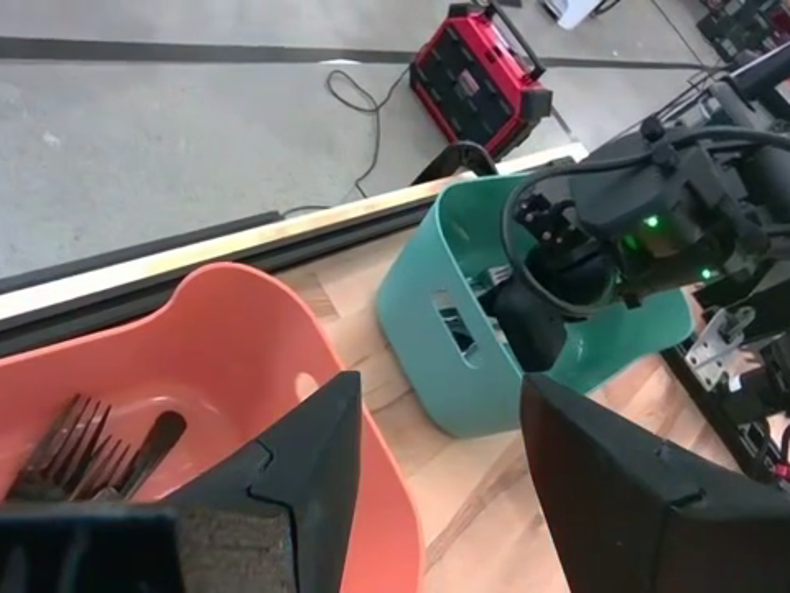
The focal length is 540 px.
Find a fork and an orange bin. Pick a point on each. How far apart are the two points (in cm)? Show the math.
Fork: at (69, 468), depth ~ 27.5 cm
Orange bin: at (227, 354), depth ~ 30.2 cm
Offset in the image plane ~ 9.4 cm
Depth offset = 30.2 - 27.5 = 2.7 cm
Straight-line distance = sqrt(offset in the image plane**2 + depth offset**2) = sqrt(9.4**2 + 2.7**2) = 9.8 cm
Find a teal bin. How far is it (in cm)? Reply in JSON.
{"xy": [464, 376], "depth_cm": 37.1}
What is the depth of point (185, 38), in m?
1.693
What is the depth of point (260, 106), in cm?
173.3
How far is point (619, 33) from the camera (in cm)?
425.4
